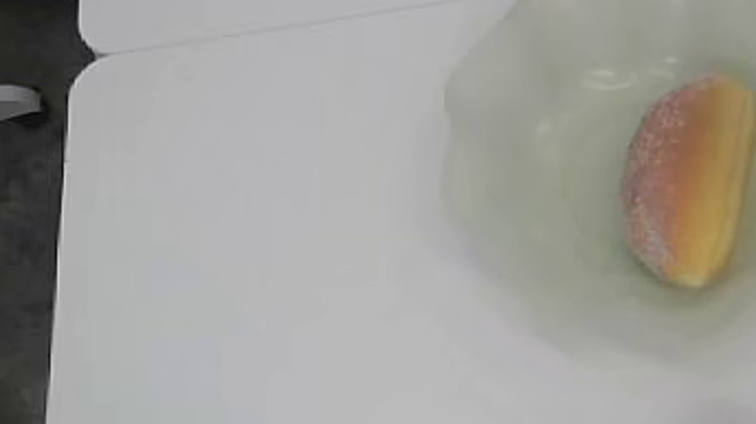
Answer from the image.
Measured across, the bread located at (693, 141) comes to 5.8 centimetres.
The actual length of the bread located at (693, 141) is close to 10.8 centimetres.
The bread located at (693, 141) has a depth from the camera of 53.2 centimetres.
